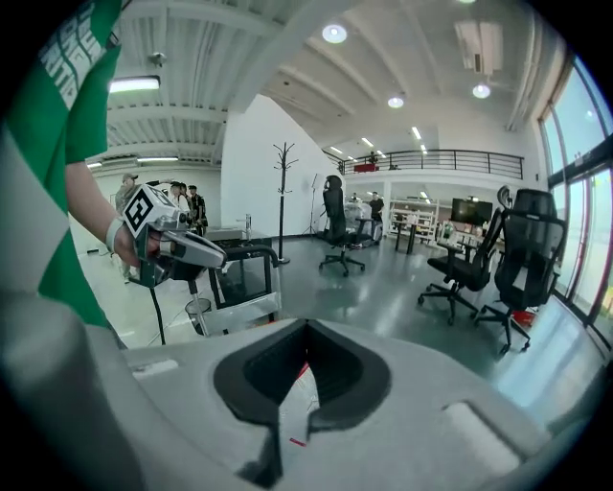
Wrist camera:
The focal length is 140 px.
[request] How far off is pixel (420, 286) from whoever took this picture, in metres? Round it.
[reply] about 1.51 metres
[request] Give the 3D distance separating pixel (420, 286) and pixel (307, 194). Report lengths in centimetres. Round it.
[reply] about 318 centimetres
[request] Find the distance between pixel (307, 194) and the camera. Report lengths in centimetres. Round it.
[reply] about 365 centimetres
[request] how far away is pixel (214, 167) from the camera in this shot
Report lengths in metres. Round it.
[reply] about 4.05 metres
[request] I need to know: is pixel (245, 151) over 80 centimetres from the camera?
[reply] yep
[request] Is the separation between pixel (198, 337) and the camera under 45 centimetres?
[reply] nope
